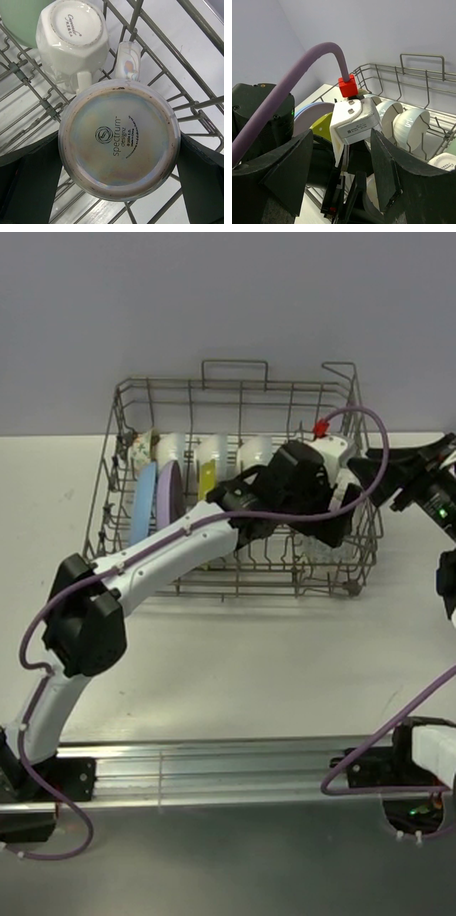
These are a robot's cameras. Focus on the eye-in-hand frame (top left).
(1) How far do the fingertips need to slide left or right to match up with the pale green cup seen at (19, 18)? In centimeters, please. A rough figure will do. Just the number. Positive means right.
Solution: -13
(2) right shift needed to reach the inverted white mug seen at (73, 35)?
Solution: No
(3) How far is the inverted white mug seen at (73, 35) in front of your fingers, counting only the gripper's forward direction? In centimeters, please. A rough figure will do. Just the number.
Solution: 8
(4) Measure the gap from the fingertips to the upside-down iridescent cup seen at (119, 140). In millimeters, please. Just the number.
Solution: 29
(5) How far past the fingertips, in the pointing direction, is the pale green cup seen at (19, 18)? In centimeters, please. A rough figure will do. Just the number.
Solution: 14
